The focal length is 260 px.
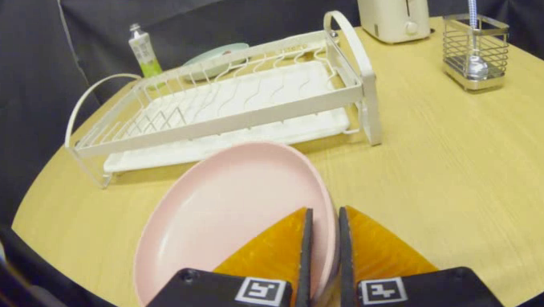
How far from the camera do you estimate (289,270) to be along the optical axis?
0.095 meters

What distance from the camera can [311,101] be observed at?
0.704 ft

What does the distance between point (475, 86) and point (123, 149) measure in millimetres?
461

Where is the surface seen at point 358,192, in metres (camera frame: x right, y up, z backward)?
(0.070, -0.039, -0.208)

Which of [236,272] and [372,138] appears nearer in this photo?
[236,272]

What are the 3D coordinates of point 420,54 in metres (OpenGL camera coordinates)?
(0.289, 0.218, -0.410)

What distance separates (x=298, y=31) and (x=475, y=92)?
629 mm

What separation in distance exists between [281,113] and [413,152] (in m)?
0.134

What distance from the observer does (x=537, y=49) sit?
1.509 feet

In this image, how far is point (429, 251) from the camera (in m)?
0.142

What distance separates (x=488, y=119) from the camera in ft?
0.707

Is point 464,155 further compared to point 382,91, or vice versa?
point 382,91

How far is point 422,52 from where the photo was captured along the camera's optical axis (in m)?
0.415

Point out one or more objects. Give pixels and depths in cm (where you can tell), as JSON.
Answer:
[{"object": "small tube", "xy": [144, 51], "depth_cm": 59.3}, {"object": "wire basket", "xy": [476, 50]}, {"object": "light green plate", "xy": [217, 53]}, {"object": "cream toaster", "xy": [392, 8], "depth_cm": 39.7}, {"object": "pink plate", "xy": [225, 214]}, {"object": "table", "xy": [489, 174], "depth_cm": 16.5}]

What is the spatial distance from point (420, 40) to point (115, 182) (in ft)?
2.248

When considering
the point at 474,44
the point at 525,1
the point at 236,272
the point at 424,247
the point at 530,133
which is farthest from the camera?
the point at 525,1

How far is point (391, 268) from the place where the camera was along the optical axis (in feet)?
0.279

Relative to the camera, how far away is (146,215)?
0.261 meters
